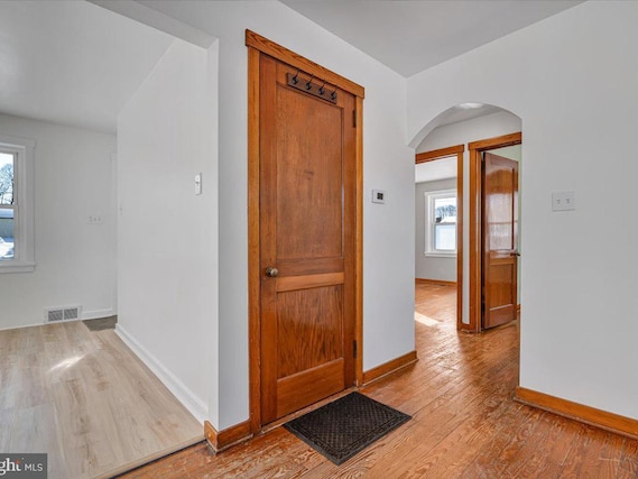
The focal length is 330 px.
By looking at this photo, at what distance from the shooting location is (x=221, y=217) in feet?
5.48

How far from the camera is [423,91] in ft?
8.81

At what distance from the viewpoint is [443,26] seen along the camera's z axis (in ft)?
6.91

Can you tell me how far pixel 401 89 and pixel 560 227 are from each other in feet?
5.32

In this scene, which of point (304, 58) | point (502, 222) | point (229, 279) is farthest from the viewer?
point (502, 222)

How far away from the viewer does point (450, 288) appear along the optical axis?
22.9ft

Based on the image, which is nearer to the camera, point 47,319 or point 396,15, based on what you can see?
point 396,15

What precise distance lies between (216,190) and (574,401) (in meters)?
2.35

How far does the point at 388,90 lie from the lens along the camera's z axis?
8.64 feet

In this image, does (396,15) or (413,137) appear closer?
(396,15)

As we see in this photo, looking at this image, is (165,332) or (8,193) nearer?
(165,332)

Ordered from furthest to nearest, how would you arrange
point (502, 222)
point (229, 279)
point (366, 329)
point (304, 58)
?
point (502, 222) > point (366, 329) > point (304, 58) > point (229, 279)

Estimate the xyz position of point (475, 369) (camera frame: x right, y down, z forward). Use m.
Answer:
(1.26, 1.04, 2.62)

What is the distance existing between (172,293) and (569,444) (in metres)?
2.49

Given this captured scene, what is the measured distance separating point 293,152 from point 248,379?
132cm

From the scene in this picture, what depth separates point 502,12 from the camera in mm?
1971

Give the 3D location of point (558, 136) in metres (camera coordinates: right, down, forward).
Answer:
(1.47, -0.63, 1.98)

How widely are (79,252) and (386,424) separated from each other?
4400mm

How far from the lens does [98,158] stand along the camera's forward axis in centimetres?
452

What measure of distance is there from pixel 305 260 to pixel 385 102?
1452mm

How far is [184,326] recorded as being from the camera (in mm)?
2168

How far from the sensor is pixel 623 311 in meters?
1.76

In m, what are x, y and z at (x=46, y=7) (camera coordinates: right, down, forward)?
(-1.63, -1.39, 2.04)
